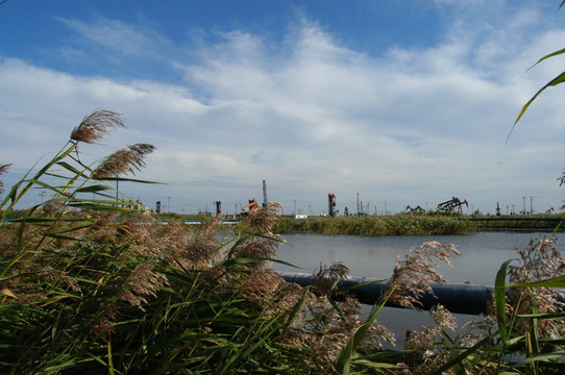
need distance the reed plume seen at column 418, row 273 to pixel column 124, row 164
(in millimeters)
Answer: Around 1307 mm
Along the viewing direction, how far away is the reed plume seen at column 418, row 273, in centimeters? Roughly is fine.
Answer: Around 194 cm
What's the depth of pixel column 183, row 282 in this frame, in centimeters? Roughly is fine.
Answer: Around 214 cm
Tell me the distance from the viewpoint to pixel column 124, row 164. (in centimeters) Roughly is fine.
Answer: Around 234 cm
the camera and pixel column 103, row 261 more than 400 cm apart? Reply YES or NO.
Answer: NO
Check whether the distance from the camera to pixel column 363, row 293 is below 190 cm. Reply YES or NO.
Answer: NO
